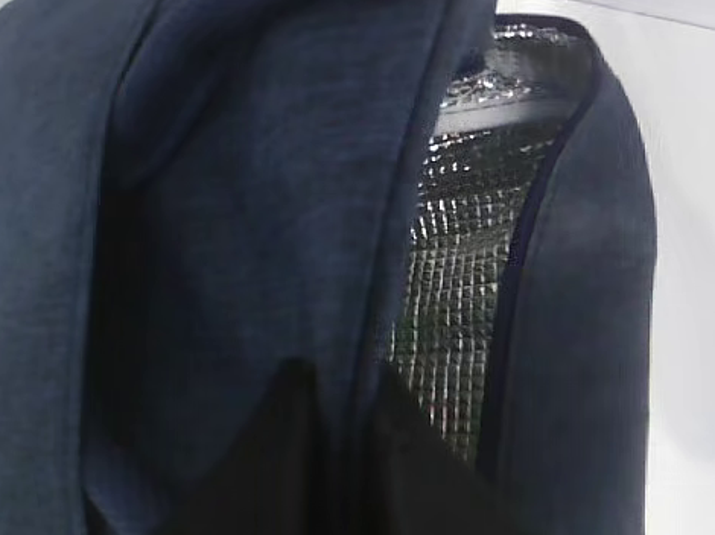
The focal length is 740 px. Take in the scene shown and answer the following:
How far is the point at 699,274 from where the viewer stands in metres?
0.431

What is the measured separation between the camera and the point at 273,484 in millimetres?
77

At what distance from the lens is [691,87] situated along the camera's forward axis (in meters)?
0.430

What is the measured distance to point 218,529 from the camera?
0.070 meters

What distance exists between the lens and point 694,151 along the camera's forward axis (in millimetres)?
434

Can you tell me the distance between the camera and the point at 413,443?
0.085 metres

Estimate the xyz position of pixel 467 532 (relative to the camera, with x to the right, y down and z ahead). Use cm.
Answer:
(1.0, 2.3, 6.9)

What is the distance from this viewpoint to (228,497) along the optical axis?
75 mm

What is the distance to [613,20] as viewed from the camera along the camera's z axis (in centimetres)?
40.0

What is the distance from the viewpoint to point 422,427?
0.087 metres
